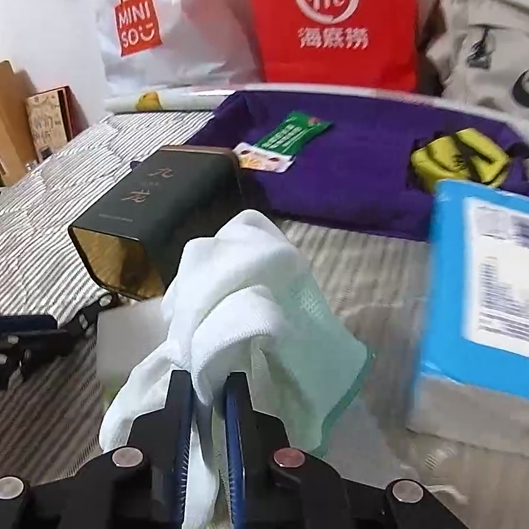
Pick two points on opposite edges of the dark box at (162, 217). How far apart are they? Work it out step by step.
Physical size ≈ 14.3 cm
Edge pixels: (94, 278), (234, 155)
Size in the image = √((234 - 94)² + (278 - 155)²) = 186 px
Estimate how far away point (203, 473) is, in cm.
11.3
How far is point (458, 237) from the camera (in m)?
0.179
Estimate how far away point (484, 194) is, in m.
0.197
